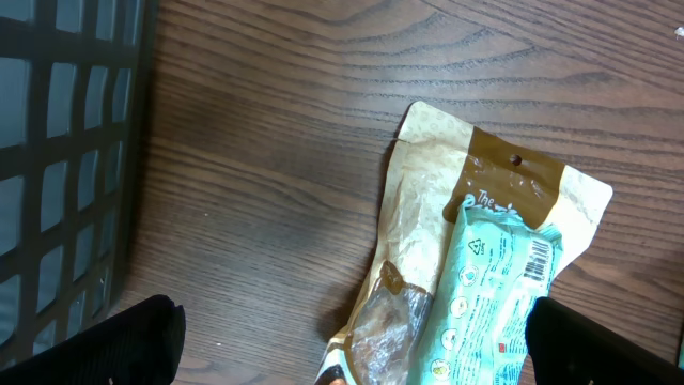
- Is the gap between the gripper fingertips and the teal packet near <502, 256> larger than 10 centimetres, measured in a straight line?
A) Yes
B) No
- A
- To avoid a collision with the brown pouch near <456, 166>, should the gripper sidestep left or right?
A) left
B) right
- A
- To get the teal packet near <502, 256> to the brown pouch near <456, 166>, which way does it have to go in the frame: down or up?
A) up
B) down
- A
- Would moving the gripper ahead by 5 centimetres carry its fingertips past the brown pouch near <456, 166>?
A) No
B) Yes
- A
